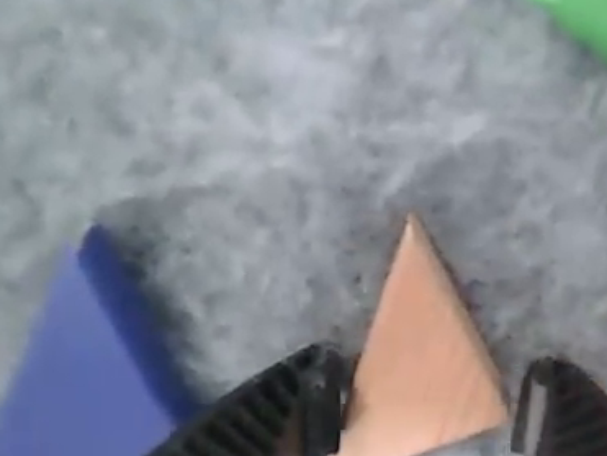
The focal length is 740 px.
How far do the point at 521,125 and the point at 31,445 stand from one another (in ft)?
0.29

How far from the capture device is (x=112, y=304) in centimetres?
10.6

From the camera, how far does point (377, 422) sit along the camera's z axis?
116mm

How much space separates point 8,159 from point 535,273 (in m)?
0.08

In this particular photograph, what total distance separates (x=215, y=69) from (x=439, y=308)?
0.04 m

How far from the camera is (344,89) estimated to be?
0.10 metres

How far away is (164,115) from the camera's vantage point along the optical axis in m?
0.10

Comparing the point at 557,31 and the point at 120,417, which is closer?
the point at 557,31

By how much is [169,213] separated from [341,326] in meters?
0.03

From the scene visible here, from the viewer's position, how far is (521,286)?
0.11m

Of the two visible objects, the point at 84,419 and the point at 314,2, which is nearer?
the point at 314,2

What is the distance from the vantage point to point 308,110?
10.1cm

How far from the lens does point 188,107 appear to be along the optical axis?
103 millimetres

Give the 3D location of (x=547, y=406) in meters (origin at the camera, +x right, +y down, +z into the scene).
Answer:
(0.035, 0.026, 0.104)

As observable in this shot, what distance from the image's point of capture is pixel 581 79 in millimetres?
95

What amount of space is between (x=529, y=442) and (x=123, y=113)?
75 mm

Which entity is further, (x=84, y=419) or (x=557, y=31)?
(x=84, y=419)

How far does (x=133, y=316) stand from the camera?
0.366 ft

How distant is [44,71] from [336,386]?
0.06 metres

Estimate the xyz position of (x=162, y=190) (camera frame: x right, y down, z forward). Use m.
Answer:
(-0.020, -0.005, 0.109)

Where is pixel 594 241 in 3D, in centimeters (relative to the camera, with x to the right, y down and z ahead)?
(4.3, 0.2, 10.4)
